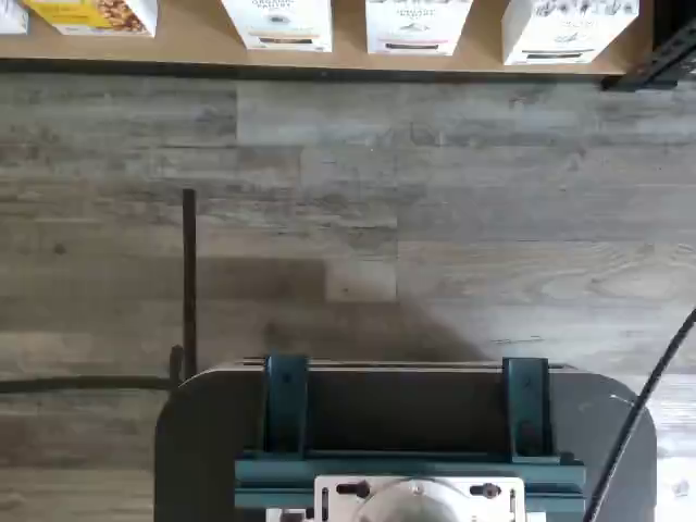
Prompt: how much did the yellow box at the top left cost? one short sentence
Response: I can't tell its price from the photo.

Prompt: Distance from camera: which is greater, the plywood board @ <195, 42> or the spot at pixel <564, 370>?
Response: The plywood board @ <195, 42>

Prompt: Depth reading at the spot at pixel <512, 65>? Roughly is fine.
Response: 92 centimeters

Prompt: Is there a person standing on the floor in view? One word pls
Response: No

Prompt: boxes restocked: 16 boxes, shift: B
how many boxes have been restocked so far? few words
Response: 16 boxes

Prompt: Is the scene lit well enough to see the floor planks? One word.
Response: Yes

Prompt: Calculate the distance from the plywood board @ <195, 42> to the spot at pixel <42, 273>. Roughly is fine.
Response: 42 centimeters

